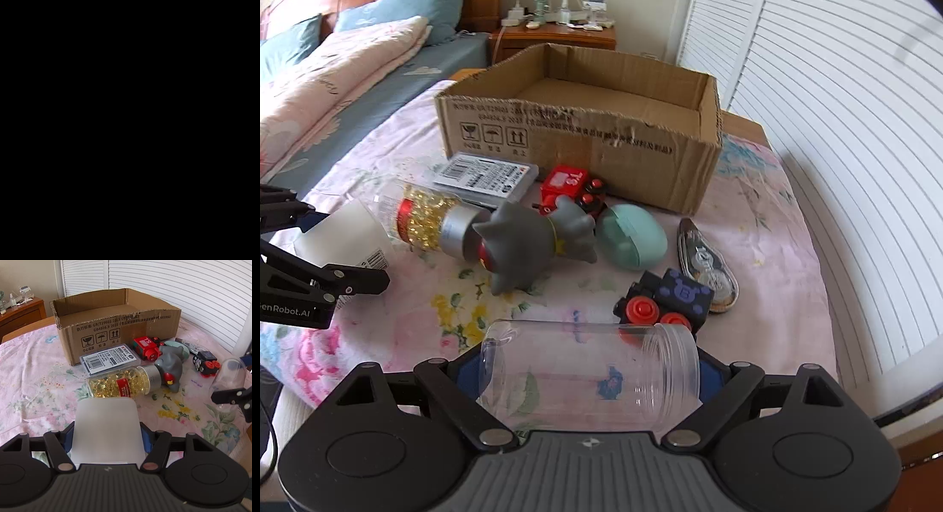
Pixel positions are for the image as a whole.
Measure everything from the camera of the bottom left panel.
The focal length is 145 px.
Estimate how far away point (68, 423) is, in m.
0.179
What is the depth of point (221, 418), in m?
0.168
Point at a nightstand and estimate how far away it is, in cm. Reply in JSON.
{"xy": [16, 316], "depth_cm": 80.3}
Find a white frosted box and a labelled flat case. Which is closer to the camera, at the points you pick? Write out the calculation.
White frosted box: pixel (108, 425), depth ≈ 12.2 cm
Labelled flat case: pixel (110, 358), depth ≈ 22.6 cm
Depths: 12.2 < 22.6
Answer: white frosted box
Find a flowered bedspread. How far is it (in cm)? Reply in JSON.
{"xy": [32, 384], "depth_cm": 22.2}
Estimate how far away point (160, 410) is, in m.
0.186
